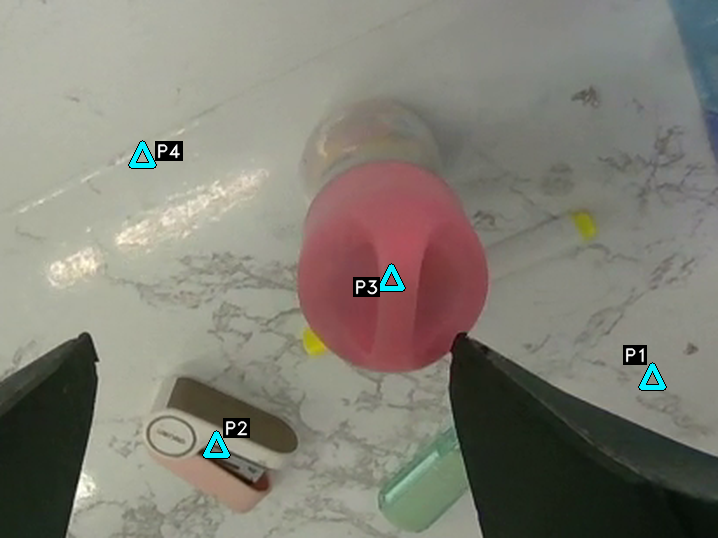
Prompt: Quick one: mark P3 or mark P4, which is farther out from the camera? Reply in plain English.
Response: I think mark P4.

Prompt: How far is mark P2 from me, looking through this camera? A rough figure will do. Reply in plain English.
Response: Maybe 28 cm.

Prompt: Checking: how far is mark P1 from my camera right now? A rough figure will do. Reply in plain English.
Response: Depth: 31 cm.

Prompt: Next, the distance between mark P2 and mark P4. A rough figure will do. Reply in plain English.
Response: About 12 cm, straight-line.

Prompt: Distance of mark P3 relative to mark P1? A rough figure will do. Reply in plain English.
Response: Looks like 21 cm.

